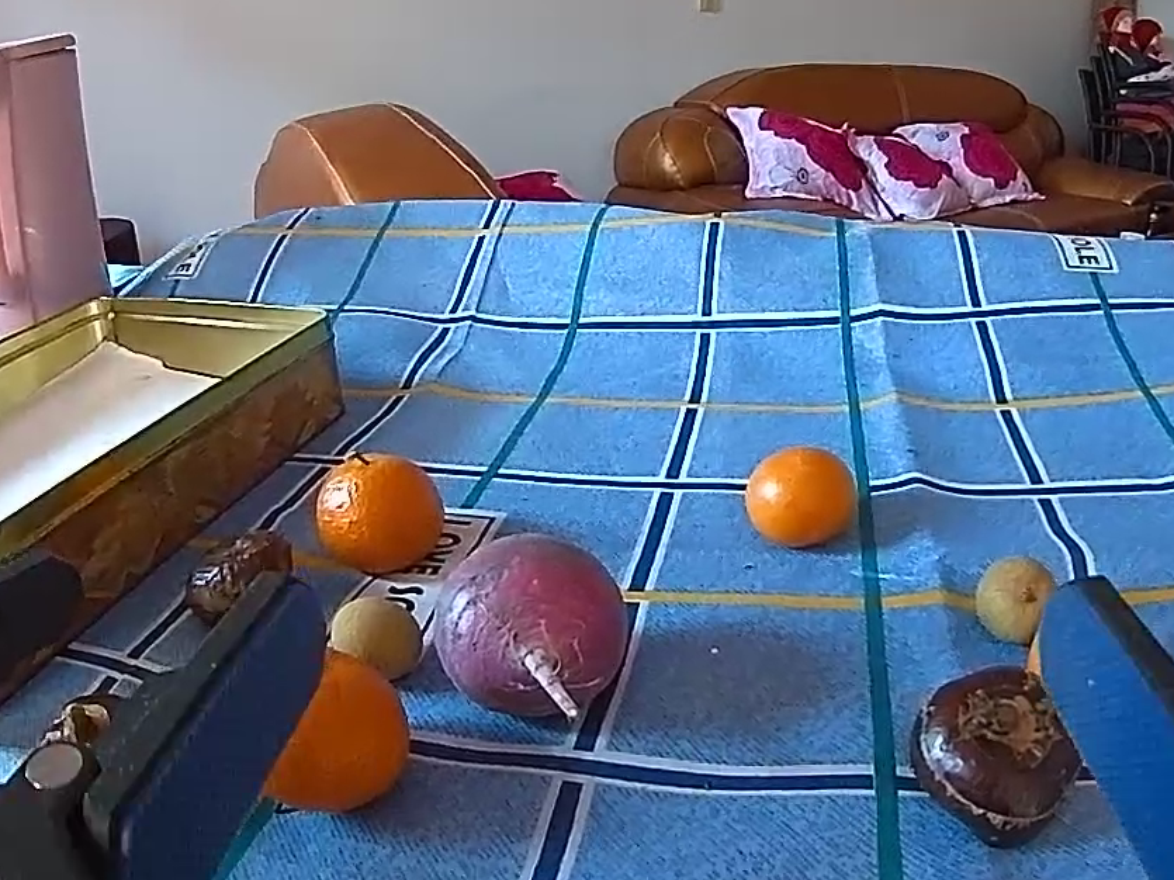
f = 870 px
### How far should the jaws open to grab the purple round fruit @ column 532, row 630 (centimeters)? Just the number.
4.9

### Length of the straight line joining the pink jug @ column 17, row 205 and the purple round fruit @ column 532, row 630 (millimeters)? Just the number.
506

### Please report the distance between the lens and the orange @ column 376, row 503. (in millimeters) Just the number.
277

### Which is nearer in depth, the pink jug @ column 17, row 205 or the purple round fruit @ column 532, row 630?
purple round fruit

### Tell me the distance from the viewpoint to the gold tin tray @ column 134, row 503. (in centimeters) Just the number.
27.1

